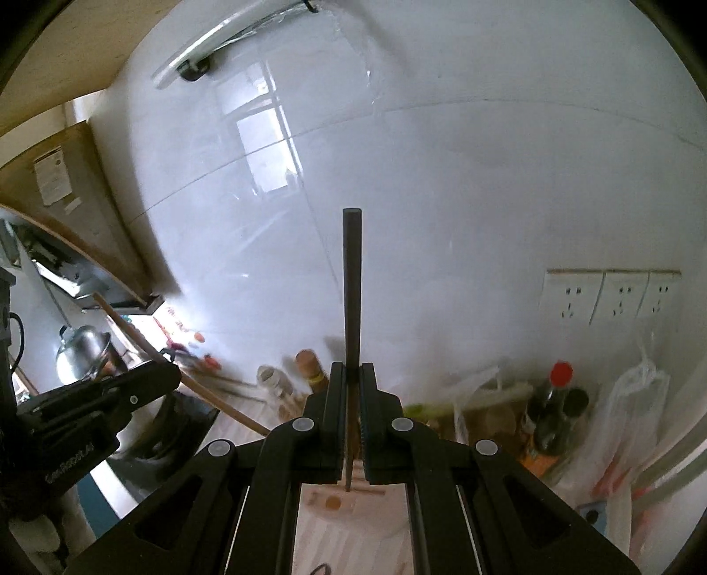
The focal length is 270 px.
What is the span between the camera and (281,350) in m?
0.512

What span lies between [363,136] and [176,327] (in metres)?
0.656

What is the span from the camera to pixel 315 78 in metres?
0.203

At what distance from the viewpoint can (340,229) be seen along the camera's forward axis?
312 millimetres

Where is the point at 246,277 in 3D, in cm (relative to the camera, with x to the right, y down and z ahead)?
(-16.7, -3.9, 41.1)

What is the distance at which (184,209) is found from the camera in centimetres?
35.7

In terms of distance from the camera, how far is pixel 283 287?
1.314 feet

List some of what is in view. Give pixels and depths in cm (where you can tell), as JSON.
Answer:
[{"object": "dark chopstick", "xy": [352, 283]}, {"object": "wooden handle", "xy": [146, 345], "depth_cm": 13.5}]

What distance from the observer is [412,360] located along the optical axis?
417mm

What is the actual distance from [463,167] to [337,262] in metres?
0.190

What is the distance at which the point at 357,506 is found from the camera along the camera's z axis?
246 millimetres

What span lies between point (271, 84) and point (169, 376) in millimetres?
288

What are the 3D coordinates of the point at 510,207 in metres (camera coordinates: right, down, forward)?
(0.162, -0.096, 0.234)

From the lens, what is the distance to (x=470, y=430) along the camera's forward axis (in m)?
0.380

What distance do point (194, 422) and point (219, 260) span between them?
533 mm

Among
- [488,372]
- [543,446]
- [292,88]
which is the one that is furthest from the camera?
[488,372]

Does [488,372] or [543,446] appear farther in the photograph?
[488,372]

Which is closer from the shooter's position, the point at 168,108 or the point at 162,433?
the point at 168,108
